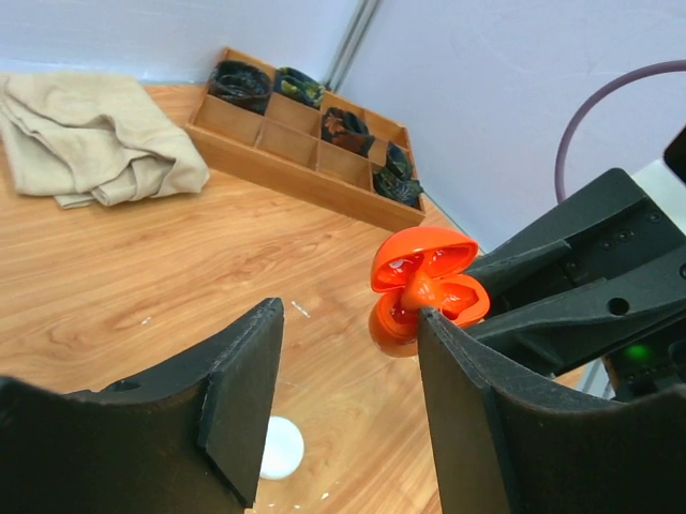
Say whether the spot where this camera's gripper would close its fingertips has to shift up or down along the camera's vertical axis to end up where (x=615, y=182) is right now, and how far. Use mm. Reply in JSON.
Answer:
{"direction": "up", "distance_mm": 56}

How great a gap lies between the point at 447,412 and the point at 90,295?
1.206ft

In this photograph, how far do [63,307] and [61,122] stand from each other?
0.220 meters

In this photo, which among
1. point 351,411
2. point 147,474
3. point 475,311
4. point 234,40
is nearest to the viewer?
point 147,474

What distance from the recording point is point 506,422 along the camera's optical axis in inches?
2.44

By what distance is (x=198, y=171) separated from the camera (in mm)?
468

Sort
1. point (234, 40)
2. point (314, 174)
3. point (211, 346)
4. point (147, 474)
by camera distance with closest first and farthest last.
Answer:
point (147, 474) → point (211, 346) → point (314, 174) → point (234, 40)

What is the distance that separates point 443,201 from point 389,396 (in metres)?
0.505

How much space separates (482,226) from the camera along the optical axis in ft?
2.653

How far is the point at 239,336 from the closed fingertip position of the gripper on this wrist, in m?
0.051

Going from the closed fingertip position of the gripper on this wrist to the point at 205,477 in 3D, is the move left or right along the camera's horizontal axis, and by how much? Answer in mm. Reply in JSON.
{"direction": "left", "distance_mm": 26}

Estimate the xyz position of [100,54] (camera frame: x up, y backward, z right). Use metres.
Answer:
(0.281, -0.562, -0.339)

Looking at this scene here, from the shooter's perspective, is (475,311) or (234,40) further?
(234,40)

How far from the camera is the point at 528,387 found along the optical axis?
0.077 meters

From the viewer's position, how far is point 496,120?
0.731m

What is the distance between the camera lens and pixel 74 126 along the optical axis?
44.1 cm

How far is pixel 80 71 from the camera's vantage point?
554 millimetres

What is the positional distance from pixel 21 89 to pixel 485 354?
56.0 centimetres

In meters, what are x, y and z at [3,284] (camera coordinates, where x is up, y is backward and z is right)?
(-0.019, -0.340, -0.285)

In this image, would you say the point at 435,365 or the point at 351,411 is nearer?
the point at 435,365

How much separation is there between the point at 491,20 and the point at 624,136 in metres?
0.284

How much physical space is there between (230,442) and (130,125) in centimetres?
47.7

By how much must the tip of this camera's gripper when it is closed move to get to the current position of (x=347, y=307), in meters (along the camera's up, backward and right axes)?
(-0.037, -0.347, -0.001)

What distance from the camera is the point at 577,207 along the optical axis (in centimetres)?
19.9

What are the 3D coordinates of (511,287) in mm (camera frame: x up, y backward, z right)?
(-14, -225, 87)

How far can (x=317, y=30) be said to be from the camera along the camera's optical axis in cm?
79.1

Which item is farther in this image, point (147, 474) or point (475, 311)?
point (475, 311)
